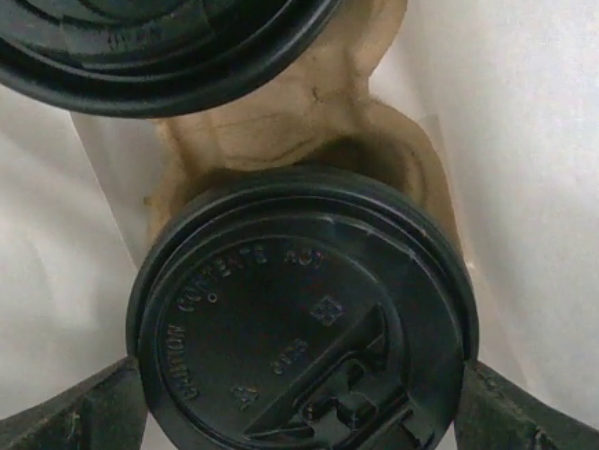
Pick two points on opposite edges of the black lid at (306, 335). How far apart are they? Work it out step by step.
Real size ≈ 8.2 cm
Opposite edges: (160, 238), (446, 428)
Size in the image = √((446 - 160)² + (428 - 238)²) = 343 px
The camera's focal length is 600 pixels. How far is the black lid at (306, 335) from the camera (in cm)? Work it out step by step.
Depth = focal length × real size / size in the image = 600 × 8.2 / 343 = 14.3 cm
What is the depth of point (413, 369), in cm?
14.1
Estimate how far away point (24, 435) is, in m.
0.09
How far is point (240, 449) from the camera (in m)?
0.15
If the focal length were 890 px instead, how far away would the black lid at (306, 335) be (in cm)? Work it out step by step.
Depth = focal length × real size / size in the image = 890 × 8.2 / 343 = 21.3 cm
